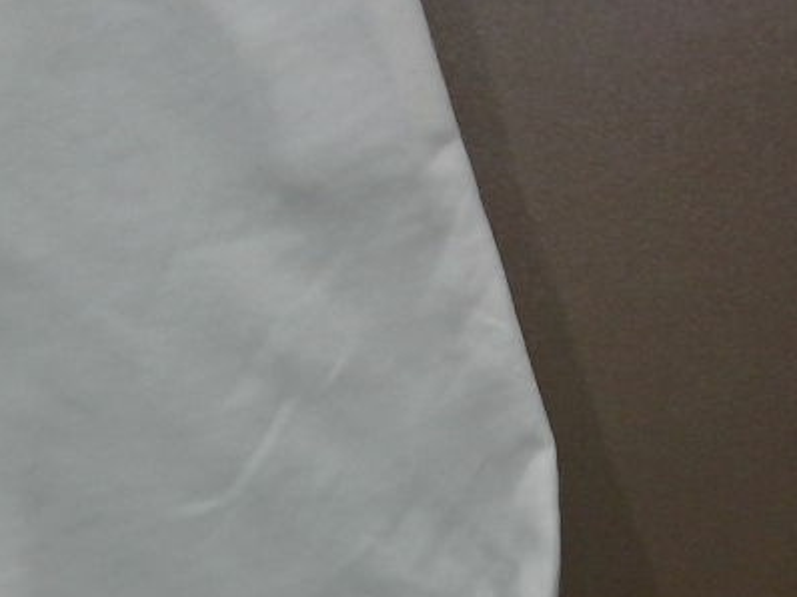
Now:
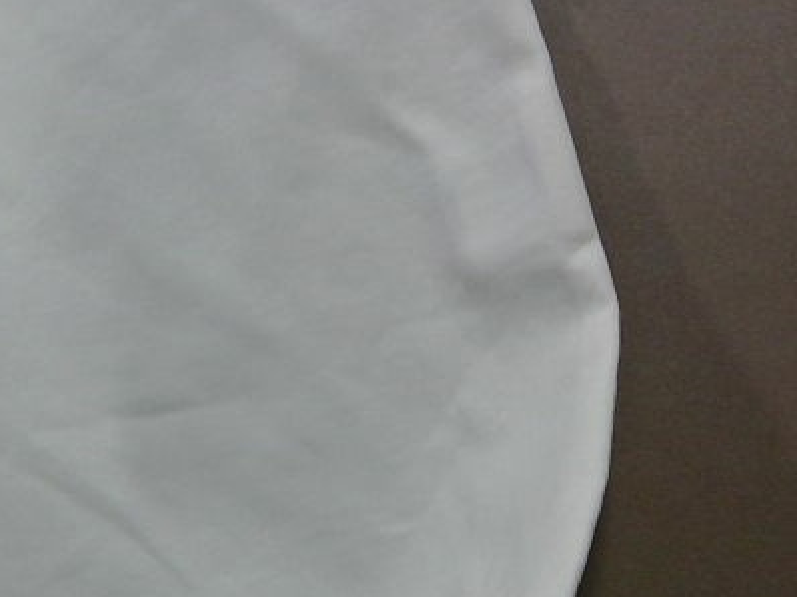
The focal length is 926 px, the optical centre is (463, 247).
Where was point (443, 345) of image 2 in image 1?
[250, 273]
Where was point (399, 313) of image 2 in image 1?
[193, 232]
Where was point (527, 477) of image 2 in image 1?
[357, 442]
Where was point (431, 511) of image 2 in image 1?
[235, 488]
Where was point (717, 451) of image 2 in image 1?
[599, 404]
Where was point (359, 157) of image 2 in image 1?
[139, 27]
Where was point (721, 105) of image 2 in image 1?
out of view
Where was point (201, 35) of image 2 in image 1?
out of view
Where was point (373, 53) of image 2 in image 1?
out of view
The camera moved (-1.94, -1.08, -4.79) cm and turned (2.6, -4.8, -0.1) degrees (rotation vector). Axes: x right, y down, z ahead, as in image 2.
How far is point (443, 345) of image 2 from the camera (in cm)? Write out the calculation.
Same point in image 1: (250, 273)
Lens distortion: small
Corrected for the turn = (250, 273) rotated by (-2.6, 4.8, 0.1) degrees = (330, 314)
Disparity in x = 330 − 443 = -113 px
Pixels from centre = 330 − 463 = -133 px
Depth = (focal length × move right − pixels from centre × move ahead) ÷ disparity = (926 × (-1.94) − (-133) × (-4.79)) ÷ (-113) = (-1796.44 − 637.07) ÷ (-113) = -2433.51 ÷ (-113) = 21.5 cm
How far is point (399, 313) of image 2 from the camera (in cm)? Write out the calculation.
Same point in image 1: (193, 232)
Lens distortion: small
Corrected for the turn = (193, 232) rotated by (-2.6, 4.8, 0.1) degrees = (275, 274)
Disparity in x = 275 − 399 = -124 px
Pixels from centre = 275 − 463 = -188 px
Depth = (focal length × move right − pixels from centre × move ahead) ÷ disparity = (926 × (-1.94) − (-188) × (-4.79)) ÷ (-124) = (-1796.44 − 900.52) ÷ (-124) = -2696.96 ÷ (-124) = 21.7 cm
